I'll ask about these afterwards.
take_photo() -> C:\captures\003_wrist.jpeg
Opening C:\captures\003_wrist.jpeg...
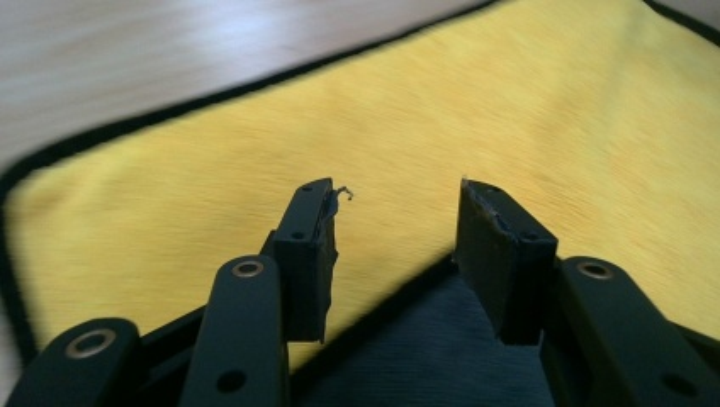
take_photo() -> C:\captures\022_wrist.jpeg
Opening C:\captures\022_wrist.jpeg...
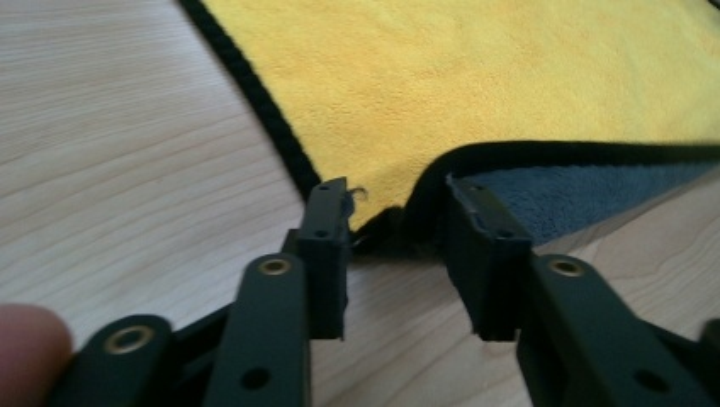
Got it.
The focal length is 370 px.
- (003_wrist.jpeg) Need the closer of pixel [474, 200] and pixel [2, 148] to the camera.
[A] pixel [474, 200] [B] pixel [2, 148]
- A
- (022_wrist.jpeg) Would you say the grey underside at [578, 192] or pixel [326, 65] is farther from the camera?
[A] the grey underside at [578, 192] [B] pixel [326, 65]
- B
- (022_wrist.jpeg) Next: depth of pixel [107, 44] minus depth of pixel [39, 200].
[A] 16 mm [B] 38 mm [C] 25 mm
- B
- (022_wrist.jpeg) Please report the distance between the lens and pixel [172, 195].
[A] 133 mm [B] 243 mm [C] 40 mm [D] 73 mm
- A
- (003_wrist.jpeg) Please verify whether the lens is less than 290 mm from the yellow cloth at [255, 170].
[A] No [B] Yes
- B
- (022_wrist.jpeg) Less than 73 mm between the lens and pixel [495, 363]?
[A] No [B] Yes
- A
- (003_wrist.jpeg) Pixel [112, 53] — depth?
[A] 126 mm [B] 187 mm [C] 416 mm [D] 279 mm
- B
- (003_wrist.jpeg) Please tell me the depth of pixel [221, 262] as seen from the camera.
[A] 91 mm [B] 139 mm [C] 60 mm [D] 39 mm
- B
